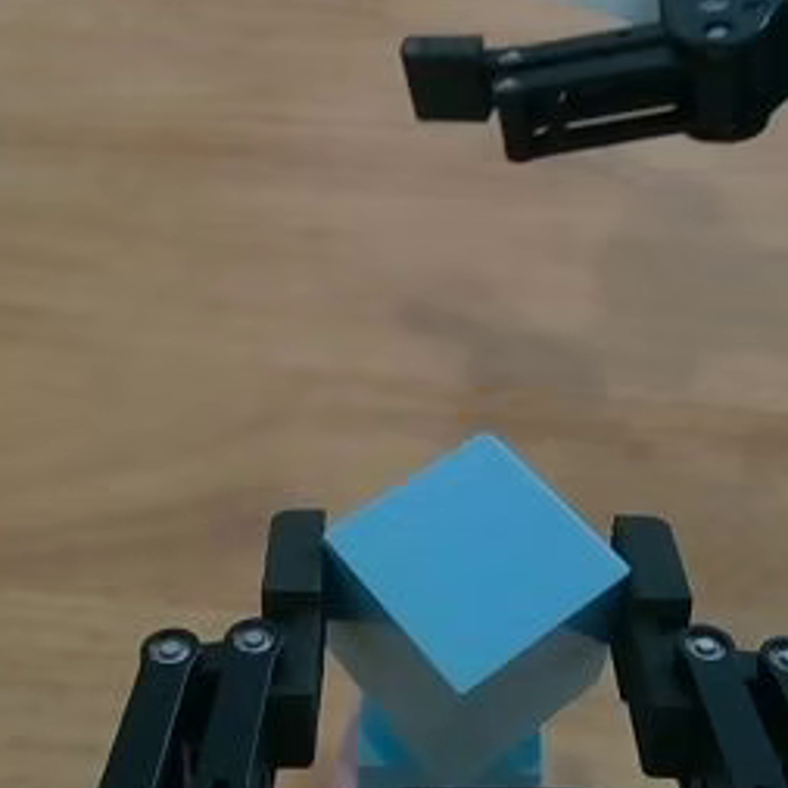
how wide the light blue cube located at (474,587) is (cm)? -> 3.9
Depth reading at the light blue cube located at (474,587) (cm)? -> 16.0
